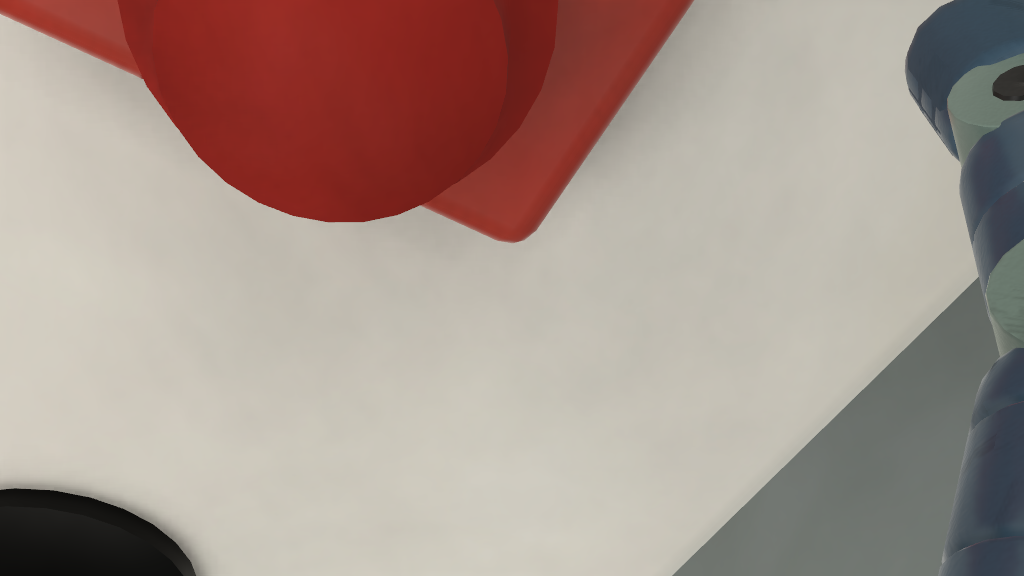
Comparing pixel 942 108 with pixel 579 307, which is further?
pixel 579 307

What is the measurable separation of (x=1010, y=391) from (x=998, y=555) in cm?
1.5

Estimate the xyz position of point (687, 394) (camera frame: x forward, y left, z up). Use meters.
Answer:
(0.300, -0.063, -0.038)

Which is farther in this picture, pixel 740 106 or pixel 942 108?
pixel 740 106

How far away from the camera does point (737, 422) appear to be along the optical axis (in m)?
0.311

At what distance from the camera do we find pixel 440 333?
272 mm

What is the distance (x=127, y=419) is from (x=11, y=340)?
4.4cm

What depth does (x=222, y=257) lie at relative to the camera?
24.7 centimetres

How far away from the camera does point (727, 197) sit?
25.5 centimetres

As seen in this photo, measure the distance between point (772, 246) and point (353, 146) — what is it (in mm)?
194

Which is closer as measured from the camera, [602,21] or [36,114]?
[602,21]

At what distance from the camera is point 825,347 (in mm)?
295

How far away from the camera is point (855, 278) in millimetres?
278

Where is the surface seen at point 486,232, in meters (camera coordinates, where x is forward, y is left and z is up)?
(0.197, 0.006, 0.013)

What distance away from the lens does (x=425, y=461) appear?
0.305 meters

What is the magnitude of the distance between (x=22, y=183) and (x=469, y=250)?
4.92 inches

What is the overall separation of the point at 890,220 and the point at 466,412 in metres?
0.154

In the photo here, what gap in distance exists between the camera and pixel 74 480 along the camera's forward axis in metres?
0.292

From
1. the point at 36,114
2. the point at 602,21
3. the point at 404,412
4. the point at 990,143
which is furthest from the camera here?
the point at 404,412

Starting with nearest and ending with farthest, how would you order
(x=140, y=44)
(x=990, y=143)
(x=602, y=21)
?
(x=990, y=143)
(x=140, y=44)
(x=602, y=21)

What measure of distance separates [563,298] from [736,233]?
0.191 feet

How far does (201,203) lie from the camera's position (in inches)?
9.32

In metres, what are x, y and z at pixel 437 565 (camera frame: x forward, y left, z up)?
(0.340, 0.030, -0.113)
